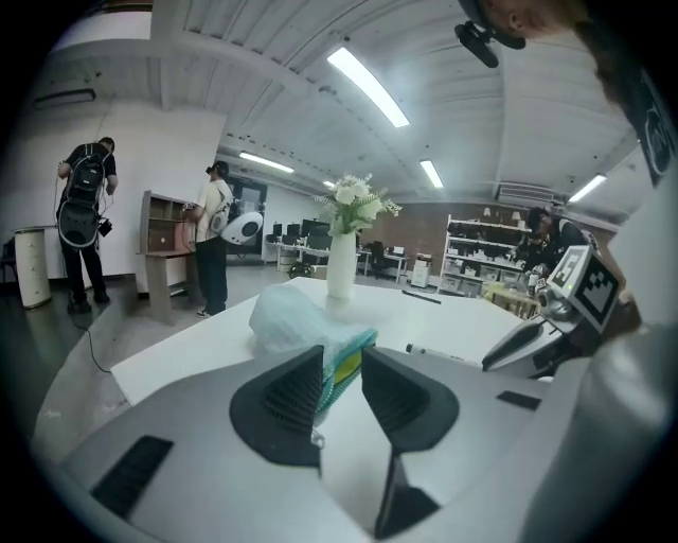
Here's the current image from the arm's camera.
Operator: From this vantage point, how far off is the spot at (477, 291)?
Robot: 118.4 in
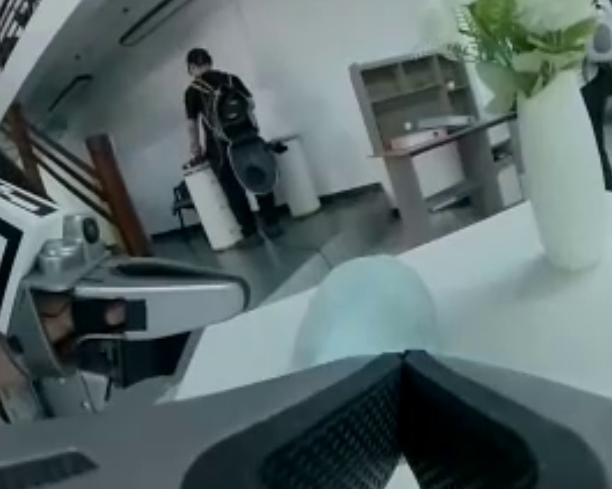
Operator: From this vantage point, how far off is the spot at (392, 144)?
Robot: 84.8 in
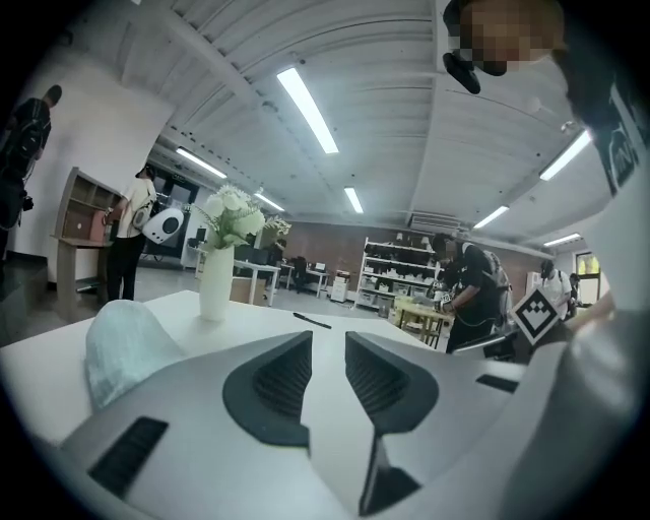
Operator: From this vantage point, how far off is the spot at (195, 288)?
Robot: 95.3 in
